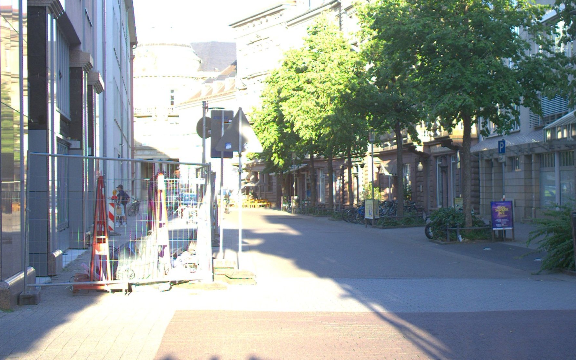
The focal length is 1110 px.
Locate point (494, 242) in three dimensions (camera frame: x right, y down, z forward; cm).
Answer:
(628, 189, 3386)

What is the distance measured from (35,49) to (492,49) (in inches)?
873

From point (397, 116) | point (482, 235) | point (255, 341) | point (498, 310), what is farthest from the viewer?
point (397, 116)

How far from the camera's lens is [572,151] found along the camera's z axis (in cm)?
4277

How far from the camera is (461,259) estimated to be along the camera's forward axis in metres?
26.8

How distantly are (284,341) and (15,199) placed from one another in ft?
16.8

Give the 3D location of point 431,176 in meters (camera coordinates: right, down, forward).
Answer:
(8.68, -0.21, 67.29)

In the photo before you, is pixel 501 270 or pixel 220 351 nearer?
pixel 220 351

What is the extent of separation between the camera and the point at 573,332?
12211 mm

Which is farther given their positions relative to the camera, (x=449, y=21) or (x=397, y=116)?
(x=397, y=116)

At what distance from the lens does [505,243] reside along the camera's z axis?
33504 mm

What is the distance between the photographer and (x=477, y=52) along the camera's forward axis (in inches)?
1335

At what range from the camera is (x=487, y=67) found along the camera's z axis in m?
33.7

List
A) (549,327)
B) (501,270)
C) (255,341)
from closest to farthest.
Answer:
(255,341)
(549,327)
(501,270)

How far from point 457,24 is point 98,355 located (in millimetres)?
25904

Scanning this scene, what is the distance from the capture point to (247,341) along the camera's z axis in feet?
38.4

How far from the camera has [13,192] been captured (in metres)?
14.8

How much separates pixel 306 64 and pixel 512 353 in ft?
197

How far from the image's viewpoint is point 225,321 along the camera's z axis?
13.1m

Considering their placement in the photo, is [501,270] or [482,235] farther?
[482,235]

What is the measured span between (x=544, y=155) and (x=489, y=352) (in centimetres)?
3645

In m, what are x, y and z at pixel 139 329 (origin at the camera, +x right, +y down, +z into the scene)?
(-1.66, 1.66, 12.47)

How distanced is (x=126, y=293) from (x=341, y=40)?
155 ft
